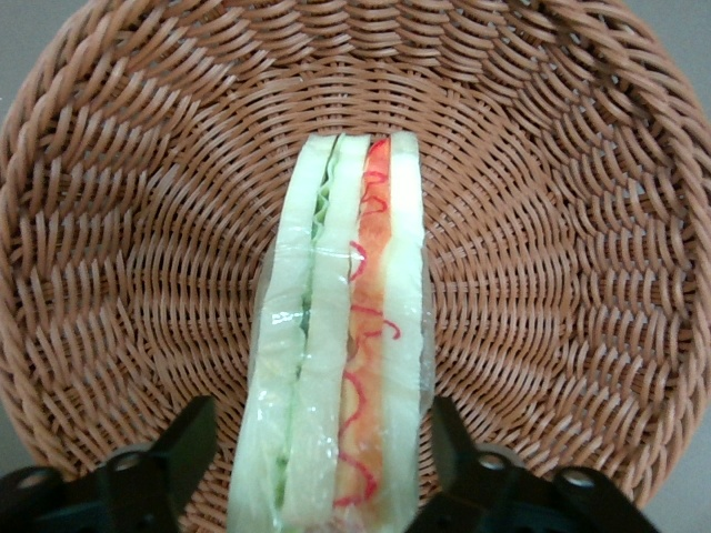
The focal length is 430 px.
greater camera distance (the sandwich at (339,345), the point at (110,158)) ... point at (110,158)
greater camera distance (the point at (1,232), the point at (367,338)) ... point at (1,232)
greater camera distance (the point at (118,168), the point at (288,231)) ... point at (118,168)
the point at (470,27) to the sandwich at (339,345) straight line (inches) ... 5
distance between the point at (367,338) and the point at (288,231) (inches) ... 2
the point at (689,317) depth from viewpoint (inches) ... 7
